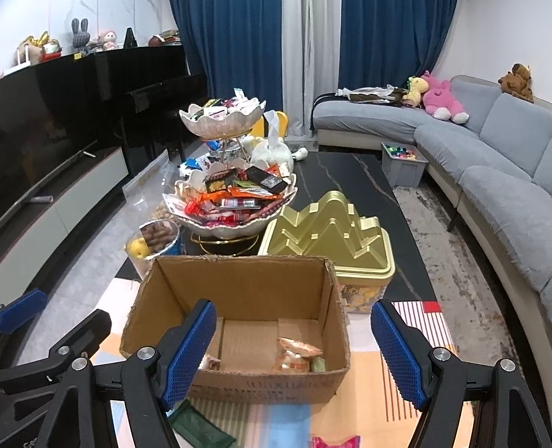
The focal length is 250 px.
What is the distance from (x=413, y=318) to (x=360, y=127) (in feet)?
5.099

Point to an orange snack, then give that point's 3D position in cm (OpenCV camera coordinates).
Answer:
[295,350], at (2.5, 17.5, 32.2)

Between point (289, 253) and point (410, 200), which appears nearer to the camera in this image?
point (289, 253)

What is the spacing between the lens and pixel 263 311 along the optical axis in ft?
1.232

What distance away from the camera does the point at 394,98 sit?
1.769m

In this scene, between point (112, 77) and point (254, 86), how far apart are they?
53.99 inches

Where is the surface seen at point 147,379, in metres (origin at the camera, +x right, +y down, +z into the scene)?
(-0.041, 0.048, 0.062)

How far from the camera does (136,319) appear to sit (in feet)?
0.811

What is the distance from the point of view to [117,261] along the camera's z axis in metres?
1.127

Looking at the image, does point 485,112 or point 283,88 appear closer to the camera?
point 485,112

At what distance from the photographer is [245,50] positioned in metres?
2.033

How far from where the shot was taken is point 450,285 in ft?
2.858

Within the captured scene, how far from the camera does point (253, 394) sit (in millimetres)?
242

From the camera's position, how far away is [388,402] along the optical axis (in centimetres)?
26.7

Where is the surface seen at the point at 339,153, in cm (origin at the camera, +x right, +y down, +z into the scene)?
(25.3, -28.4, 97.6)

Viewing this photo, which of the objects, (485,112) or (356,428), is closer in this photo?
(356,428)

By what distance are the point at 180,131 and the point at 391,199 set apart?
172.0 centimetres

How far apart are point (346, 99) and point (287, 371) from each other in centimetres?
202.5

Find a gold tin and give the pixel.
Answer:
(326, 228)
